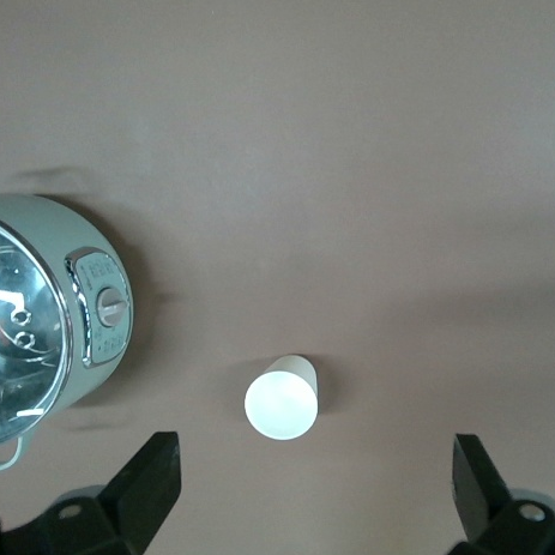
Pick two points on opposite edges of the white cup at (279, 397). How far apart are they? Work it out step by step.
Real size: about 7.5 cm
Edge pixels: (246, 397), (317, 397)
Size in pixels = 317 - 246 = 71 px
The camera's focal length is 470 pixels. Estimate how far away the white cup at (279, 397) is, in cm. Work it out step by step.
Distance from the camera = focal length * real size / size in pixels = 470 * 7.5 / 71 = 49.6 cm
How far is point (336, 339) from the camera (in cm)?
55.9
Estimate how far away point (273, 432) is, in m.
0.489
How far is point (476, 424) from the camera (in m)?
0.571
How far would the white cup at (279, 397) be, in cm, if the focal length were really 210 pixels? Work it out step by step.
Distance from the camera = focal length * real size / size in pixels = 210 * 7.5 / 71 = 22.2 cm
